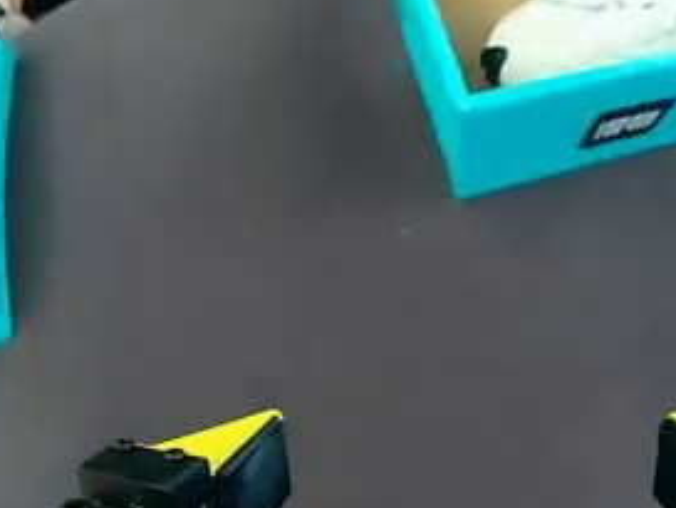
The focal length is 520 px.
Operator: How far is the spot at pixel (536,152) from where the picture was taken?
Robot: roughly 284 millimeters
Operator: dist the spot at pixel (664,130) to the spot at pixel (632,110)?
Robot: roughly 67 millimeters
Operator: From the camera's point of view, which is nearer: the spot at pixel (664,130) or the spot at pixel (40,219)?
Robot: the spot at pixel (664,130)
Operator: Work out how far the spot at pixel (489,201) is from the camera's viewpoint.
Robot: roughly 343 millimeters
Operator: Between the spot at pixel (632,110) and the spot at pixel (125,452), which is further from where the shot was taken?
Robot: the spot at pixel (632,110)
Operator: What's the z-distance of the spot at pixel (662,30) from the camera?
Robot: roughly 253 millimeters
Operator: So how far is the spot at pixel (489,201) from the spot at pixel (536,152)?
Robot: roughly 65 millimeters
